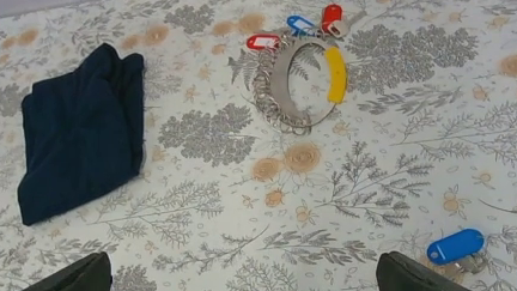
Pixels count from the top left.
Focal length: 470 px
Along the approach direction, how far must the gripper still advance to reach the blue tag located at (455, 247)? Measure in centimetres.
about 14.8 cm
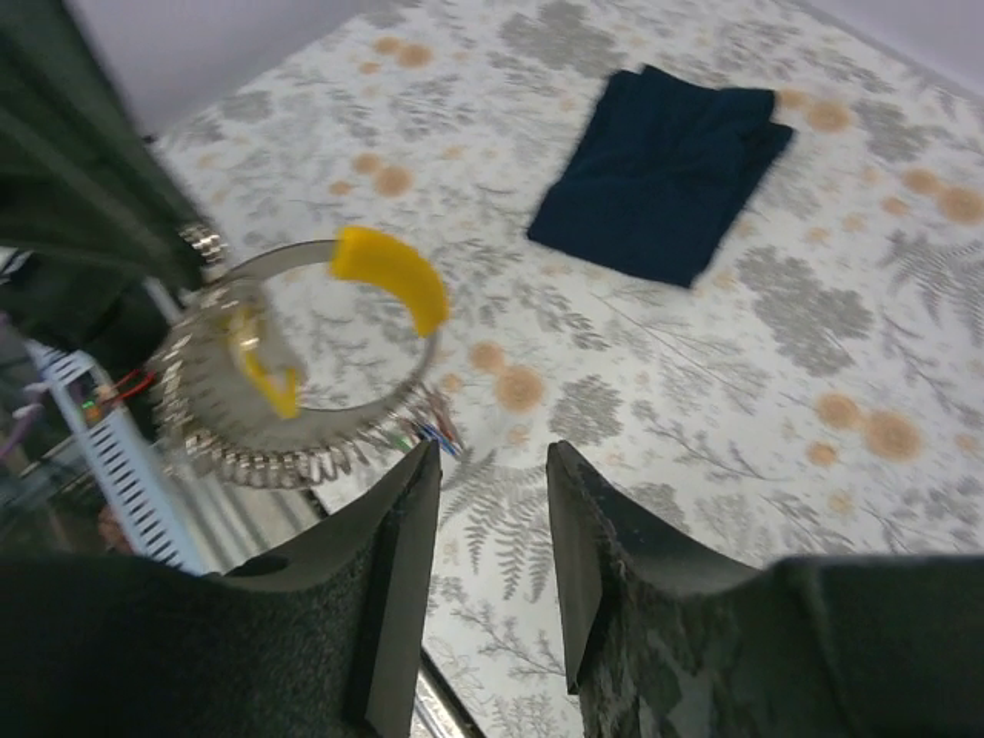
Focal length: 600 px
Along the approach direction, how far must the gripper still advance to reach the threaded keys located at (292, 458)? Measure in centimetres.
about 1.8 cm
